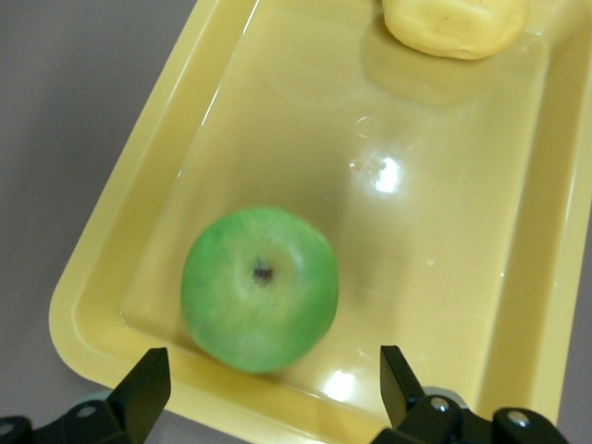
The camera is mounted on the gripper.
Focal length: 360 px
Check whether the distance from the camera to pixel (x=467, y=230) exceeds 90 mm. Reply YES or NO.
=> YES
Depth reading at pixel (x=454, y=336)? Roughly is fine.
=> Approximately 205 mm.
In this picture, how far from the camera is pixel (x=47, y=286)? Roughly is fine.
=> Roughly 211 mm.
Okay, pixel (x=304, y=287) versus pixel (x=437, y=251): which one's closer to the camera?
=> Closer: pixel (x=304, y=287)
Tell me if pixel (x=493, y=17) is nearer to the camera than 100 mm. Reply YES or NO.
=> NO
From the camera's point of view, is pixel (x=566, y=366) more than 300 mm away? Reply YES or NO.
=> NO
